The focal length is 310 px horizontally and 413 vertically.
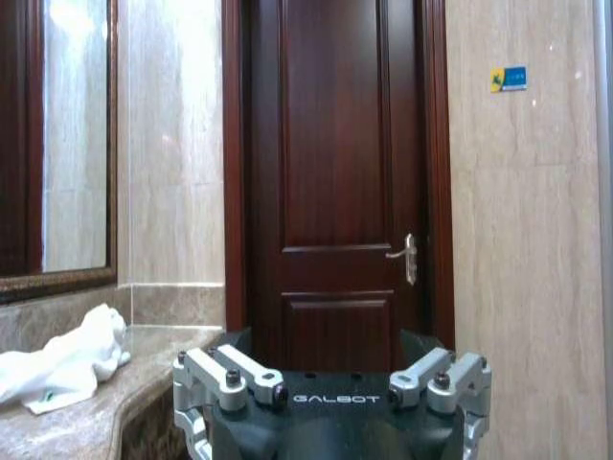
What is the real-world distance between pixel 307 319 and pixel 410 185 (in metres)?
0.569

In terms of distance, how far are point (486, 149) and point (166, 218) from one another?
1206mm

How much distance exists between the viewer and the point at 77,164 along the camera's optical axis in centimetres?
122.4

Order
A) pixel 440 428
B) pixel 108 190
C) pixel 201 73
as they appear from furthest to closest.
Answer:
pixel 201 73 → pixel 108 190 → pixel 440 428

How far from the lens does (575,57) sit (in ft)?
3.627

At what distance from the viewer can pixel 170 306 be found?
3.802 feet

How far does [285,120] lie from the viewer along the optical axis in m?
1.274

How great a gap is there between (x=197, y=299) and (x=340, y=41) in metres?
0.948

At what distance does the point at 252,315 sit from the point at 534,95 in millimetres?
1212

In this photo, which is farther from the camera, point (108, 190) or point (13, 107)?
point (13, 107)

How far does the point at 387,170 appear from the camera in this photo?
123.4 centimetres

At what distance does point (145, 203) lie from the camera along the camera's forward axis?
120.2 cm

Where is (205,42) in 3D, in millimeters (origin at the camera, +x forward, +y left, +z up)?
(1215, 413, 558)

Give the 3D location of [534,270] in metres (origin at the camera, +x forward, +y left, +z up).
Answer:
(1.089, -0.791, -0.102)

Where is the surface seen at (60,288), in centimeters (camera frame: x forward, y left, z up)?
(87.4, 70.9, -12.1)

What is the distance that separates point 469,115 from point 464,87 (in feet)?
0.263

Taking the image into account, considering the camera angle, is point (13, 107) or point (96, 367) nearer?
point (96, 367)

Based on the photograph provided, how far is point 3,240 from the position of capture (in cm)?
127.9

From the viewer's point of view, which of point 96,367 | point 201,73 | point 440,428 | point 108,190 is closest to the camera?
point 440,428

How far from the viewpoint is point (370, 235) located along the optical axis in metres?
1.233

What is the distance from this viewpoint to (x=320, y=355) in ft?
4.057

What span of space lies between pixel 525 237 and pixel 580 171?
10.25 inches

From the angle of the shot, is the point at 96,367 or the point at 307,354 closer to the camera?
the point at 96,367
